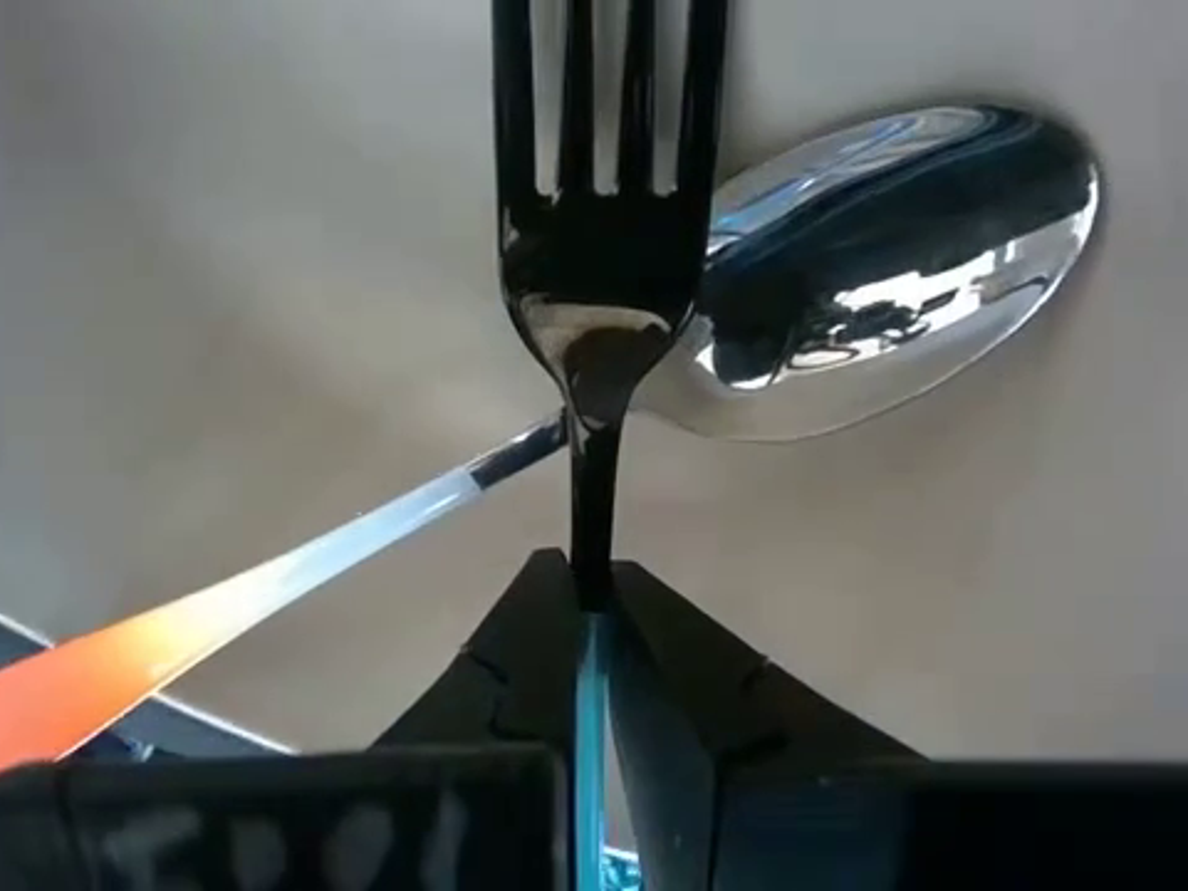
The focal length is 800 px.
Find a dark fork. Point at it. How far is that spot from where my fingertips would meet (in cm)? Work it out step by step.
Where the fingertips would meet: pixel (600, 593), depth ≈ 11.0 cm
Dark fork: pixel (600, 251), depth ≈ 9.4 cm
Ahead = object depth − fingertip depth = 9.4 − 11.0 = -1.6 cm
Right of the fingertips ≈ -0.1 cm
Down from the fingertips ≈ -4.3 cm
Distance = √(ahead² + right² + down²) = √((-1.6)² + (-0.1)² + (-4.3)²) = 4.6 cm
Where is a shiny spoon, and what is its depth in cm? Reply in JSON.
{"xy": [775, 372], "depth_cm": 11.6}
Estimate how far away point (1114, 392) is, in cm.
11.1
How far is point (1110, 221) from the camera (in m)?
0.092
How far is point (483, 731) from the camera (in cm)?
6.2
